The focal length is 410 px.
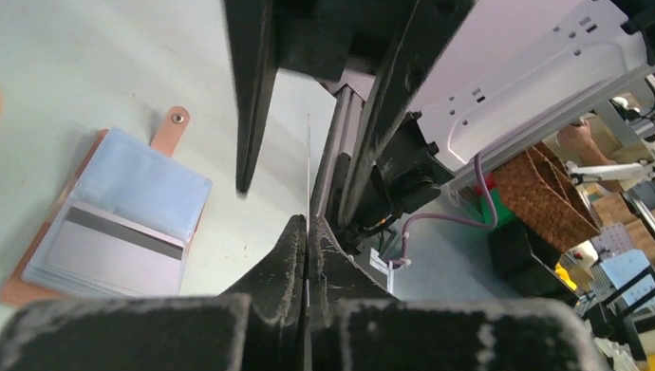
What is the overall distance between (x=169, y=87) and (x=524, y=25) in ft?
1.823

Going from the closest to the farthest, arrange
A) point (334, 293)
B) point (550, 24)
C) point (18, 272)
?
point (334, 293) → point (18, 272) → point (550, 24)

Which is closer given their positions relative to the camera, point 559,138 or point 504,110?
point 504,110

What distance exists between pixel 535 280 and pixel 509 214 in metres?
0.128

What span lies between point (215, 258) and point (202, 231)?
0.028m

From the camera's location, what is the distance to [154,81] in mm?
417

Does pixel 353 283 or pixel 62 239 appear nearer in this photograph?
pixel 353 283

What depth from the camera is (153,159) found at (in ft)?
1.106

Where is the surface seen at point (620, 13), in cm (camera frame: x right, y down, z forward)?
(24.5, -14.4, 34.3)

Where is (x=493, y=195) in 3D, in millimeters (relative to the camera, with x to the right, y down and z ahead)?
(342, 21, 856)

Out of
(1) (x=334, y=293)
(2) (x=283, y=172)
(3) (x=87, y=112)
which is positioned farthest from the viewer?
(2) (x=283, y=172)

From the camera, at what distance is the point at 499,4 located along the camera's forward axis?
0.636 metres

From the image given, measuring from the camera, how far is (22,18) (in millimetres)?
344

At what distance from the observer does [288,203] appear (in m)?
0.463

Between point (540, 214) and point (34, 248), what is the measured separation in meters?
0.752

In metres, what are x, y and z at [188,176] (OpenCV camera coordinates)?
(-0.123, -0.008, 0.355)

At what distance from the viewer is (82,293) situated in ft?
0.836

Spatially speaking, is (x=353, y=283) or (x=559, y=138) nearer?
(x=353, y=283)

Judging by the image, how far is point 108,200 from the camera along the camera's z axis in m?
0.302

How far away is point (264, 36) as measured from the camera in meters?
0.170

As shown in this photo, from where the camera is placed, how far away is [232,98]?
0.497 metres

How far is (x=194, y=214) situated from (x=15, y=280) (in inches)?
5.32

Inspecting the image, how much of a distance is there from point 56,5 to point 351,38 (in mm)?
343
